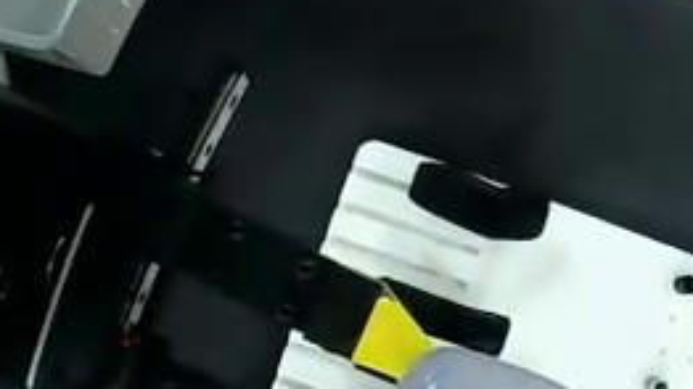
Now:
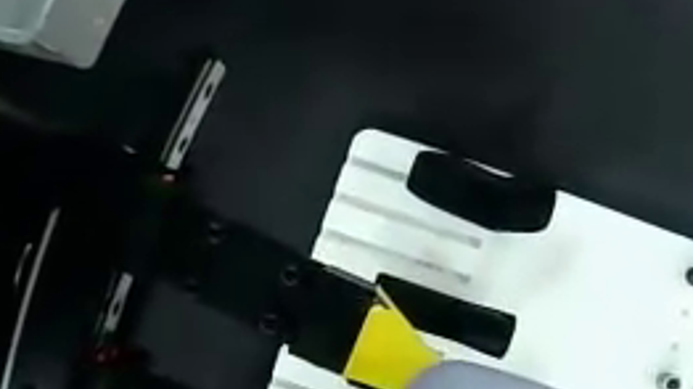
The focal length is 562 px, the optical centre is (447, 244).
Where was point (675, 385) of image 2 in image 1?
[662, 388]
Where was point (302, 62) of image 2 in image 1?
[310, 75]
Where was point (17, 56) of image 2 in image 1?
[37, 63]
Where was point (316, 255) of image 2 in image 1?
[324, 254]
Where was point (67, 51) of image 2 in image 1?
[84, 59]
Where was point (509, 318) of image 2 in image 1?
[503, 321]
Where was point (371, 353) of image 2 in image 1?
[377, 340]
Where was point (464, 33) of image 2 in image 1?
[464, 50]
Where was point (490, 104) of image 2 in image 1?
[488, 119]
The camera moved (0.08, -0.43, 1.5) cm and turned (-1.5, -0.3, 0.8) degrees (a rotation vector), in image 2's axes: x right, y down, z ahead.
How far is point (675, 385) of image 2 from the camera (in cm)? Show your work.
Same point in image 1: (662, 388)
Lens distortion: too large to triangulate
Depth by eye ≈ 27.4 cm
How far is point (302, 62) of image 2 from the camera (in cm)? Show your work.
Same point in image 1: (310, 75)
Lens distortion: too large to triangulate
Depth by eye ≈ 29.5 cm
